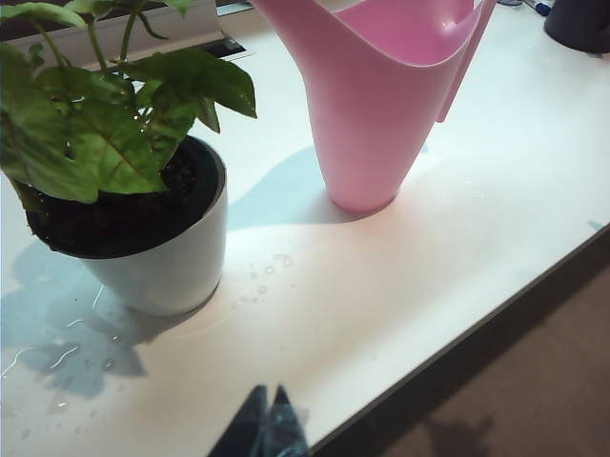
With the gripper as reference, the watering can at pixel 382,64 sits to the right.
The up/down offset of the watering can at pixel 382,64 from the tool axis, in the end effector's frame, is 3.3 centimeters up.
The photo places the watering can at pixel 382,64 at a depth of 31.0 centimeters.
